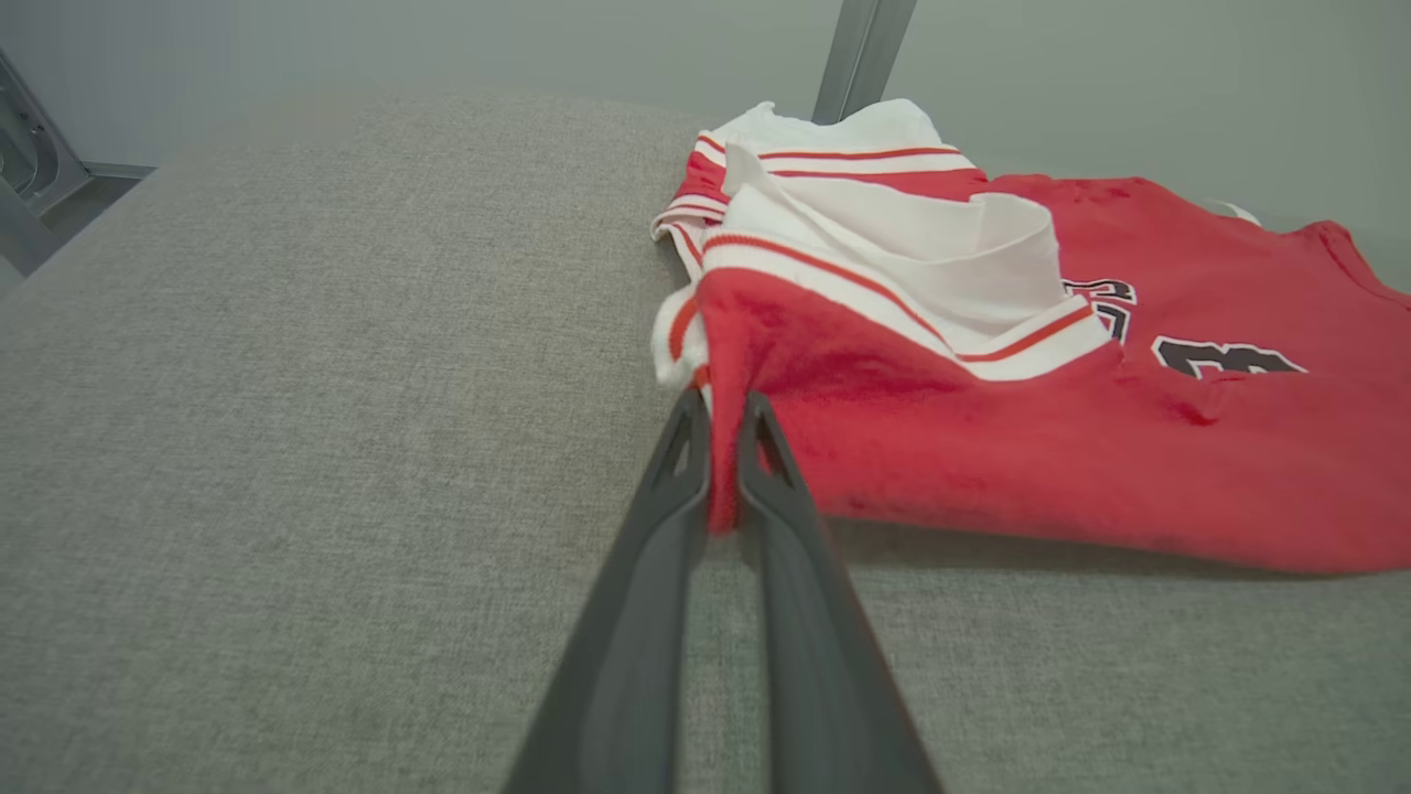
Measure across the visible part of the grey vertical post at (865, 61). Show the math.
Actual span ≈ 7.0 cm
Endpoints: (830, 52), (891, 68)
Apparent span = √((891 − 830)² + (68 − 52)²) = 63 px
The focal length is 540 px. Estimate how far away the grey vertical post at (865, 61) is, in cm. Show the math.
Depth = focal length × actual span ÷ apparent span = 540 × 7.0 ÷ 63 = 60.0 cm
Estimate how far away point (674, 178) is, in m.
0.272
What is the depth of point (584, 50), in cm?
58.9
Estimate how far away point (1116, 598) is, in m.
0.158
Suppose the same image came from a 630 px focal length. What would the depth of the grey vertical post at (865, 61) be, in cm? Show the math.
Depth = focal length × actual span ÷ apparent span = 630 × 7.0 ÷ 63 = 70.0 cm
